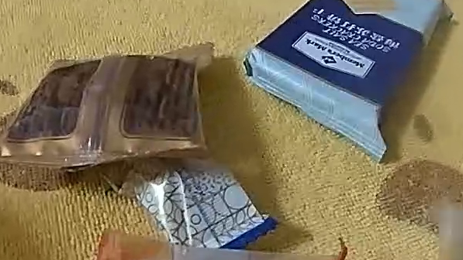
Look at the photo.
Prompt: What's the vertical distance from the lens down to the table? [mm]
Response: 120 millimeters

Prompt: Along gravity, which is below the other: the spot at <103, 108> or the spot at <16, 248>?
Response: The spot at <16, 248>

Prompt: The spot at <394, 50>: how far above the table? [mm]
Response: 16 millimeters

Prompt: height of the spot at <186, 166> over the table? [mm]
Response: 16 millimeters

